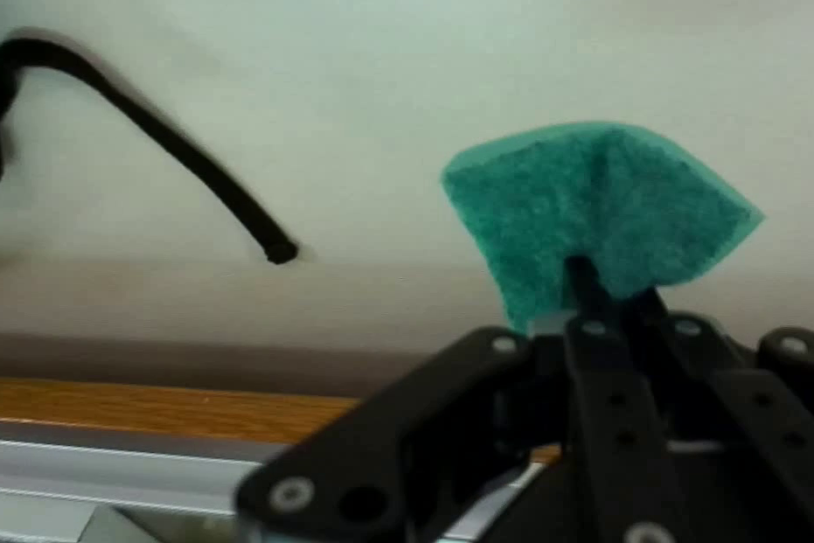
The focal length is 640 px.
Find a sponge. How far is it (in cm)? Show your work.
Position in the image: (589, 190)
Endpoints: (478, 245), (714, 173)
Apparent size = √((714 − 478)² + (245 − 173)²) = 247 px
Actual size ≈ 5.9 cm
Depth = focal length × actual size / apparent size = 640 × 5.9 / 247 = 15.3 cm
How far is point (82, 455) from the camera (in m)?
0.33
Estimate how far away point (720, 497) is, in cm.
8.7
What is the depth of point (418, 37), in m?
0.26
